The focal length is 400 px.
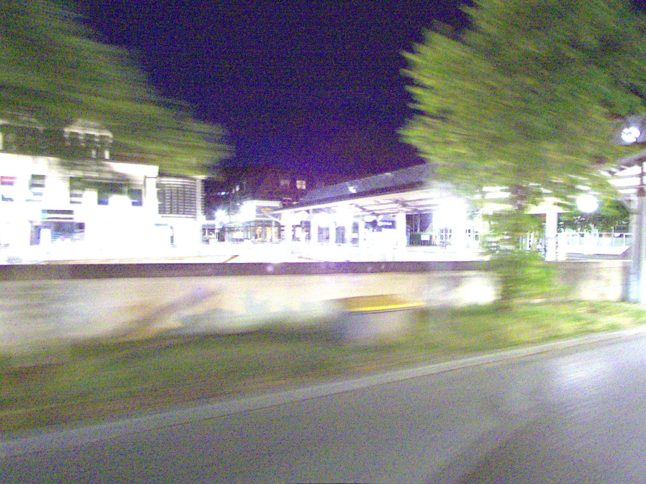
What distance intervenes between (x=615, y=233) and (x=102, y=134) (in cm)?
5373

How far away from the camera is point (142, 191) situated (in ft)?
13.4

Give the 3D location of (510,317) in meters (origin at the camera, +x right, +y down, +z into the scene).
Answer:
(3.23, 1.24, 6.74)

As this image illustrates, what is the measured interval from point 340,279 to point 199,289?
2.45 m

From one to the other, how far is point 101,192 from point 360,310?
317cm

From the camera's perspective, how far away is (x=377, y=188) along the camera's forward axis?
21424 millimetres

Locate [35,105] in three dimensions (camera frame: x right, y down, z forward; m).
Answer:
(-2.57, -1.18, 3.66)

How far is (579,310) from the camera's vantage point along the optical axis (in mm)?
7821

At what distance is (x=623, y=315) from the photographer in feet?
25.1

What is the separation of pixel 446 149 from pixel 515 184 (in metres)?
1.53

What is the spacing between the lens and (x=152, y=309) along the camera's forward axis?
18.6 ft

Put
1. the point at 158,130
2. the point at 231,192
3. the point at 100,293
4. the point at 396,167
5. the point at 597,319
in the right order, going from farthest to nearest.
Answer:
the point at 231,192
the point at 396,167
the point at 597,319
the point at 100,293
the point at 158,130

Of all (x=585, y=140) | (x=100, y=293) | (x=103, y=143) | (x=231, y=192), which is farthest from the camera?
(x=231, y=192)

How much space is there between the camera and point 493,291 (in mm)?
7384

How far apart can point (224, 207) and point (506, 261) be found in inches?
2855

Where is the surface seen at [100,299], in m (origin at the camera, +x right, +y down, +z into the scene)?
(-2.97, 0.74, 5.40)

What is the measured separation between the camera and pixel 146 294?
18.5ft

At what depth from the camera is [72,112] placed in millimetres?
3882

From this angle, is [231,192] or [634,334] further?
[231,192]

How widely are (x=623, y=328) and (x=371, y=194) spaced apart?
12.5 meters

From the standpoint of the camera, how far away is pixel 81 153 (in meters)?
3.61

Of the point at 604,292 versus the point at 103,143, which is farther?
the point at 604,292
